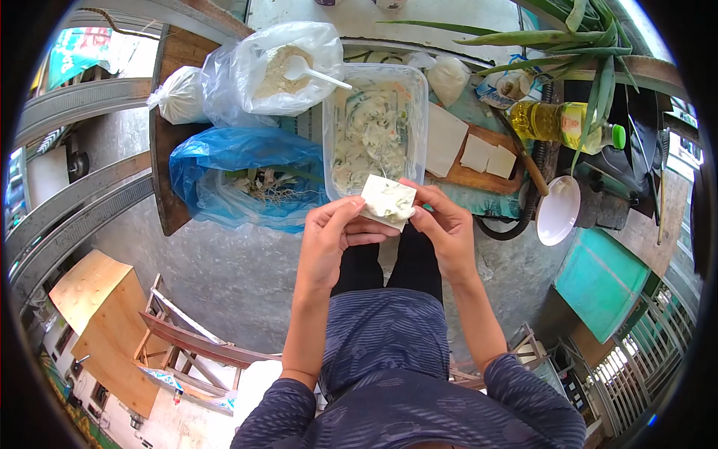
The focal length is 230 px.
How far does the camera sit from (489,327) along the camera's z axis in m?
0.273

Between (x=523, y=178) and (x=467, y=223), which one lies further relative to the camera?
(x=523, y=178)

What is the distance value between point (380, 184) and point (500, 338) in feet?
1.011

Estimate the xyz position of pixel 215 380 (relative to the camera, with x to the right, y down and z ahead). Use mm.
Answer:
(-1722, 1901, 1832)

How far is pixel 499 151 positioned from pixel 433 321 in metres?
0.394

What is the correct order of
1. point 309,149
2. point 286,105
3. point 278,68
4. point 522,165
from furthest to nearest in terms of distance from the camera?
point 522,165, point 309,149, point 278,68, point 286,105

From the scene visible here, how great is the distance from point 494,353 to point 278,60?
21.25 inches

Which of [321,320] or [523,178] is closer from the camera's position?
[321,320]

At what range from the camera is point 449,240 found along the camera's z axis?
0.227 meters

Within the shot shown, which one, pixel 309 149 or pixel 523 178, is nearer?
pixel 309 149

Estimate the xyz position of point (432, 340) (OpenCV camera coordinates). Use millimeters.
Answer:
(156, 256, 429)

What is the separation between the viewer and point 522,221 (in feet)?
1.446

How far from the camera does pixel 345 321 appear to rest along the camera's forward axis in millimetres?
441

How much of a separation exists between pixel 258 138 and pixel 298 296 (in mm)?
182

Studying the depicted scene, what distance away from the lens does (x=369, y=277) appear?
0.616m

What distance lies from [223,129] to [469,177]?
39.7cm

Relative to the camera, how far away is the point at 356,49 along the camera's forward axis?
295mm

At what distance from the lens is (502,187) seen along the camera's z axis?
398 millimetres

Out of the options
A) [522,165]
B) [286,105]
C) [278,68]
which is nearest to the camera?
[286,105]

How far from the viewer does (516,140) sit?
355mm

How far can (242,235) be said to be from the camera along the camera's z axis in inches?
51.94

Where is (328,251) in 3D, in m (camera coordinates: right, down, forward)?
(-0.029, 0.028, 0.214)

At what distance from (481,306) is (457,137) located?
0.270 meters
